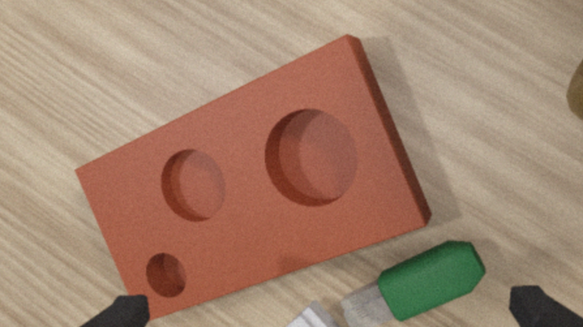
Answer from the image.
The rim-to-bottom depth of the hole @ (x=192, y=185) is 6 millimeters.
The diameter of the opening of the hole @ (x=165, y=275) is 16 millimeters.
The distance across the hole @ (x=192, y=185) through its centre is 24 millimeters.
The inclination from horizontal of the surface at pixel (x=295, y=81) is 0 deg.
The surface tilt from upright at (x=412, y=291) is 90 deg.
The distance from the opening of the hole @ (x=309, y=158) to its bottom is 11 millimeters.
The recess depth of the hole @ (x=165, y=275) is 10 millimeters.
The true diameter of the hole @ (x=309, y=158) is 30 millimeters.
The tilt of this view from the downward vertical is 23 deg.
